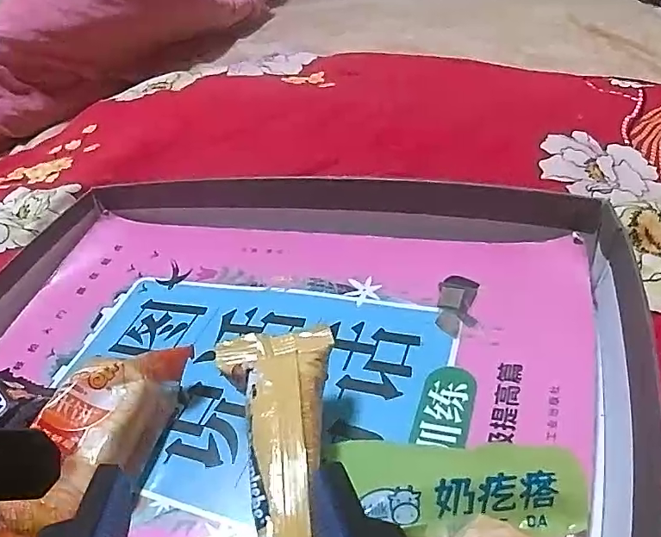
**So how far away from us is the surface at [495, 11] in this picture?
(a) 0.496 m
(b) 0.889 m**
b

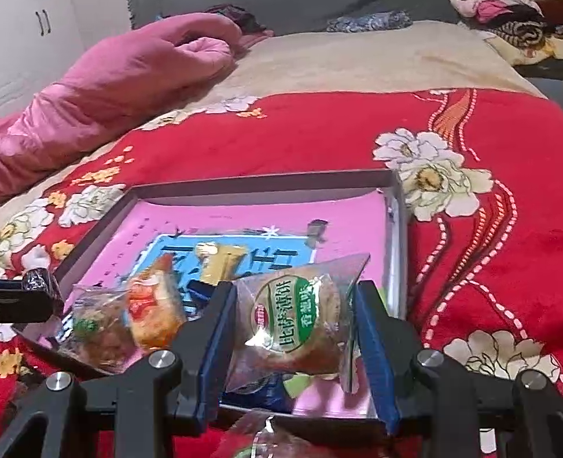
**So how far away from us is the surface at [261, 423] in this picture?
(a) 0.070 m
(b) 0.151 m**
b

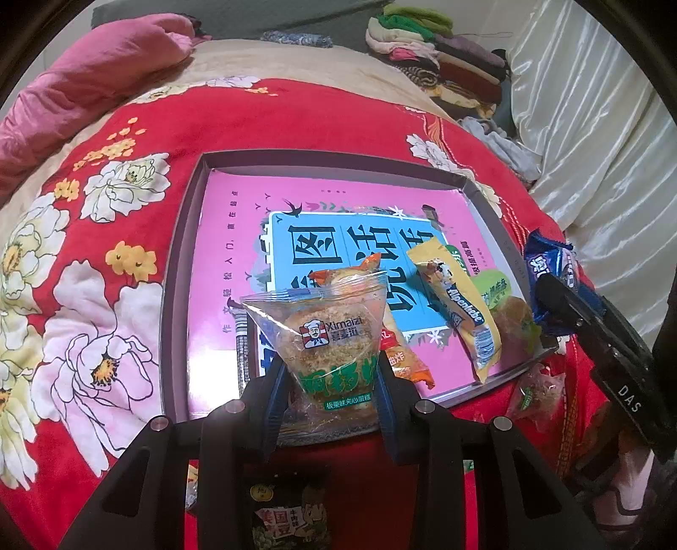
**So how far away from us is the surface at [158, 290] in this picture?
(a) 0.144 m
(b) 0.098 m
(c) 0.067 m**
a

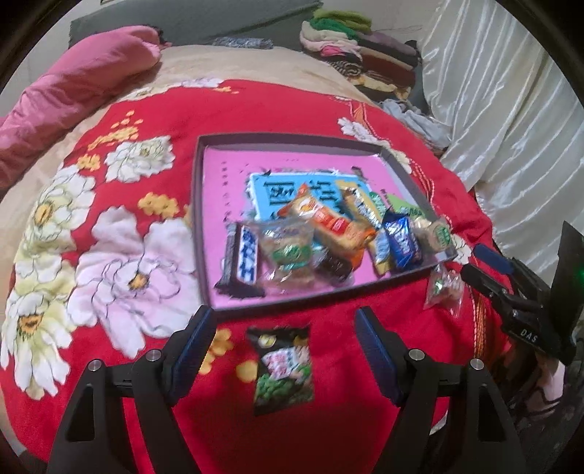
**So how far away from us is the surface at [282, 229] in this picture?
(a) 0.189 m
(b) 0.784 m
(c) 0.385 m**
a

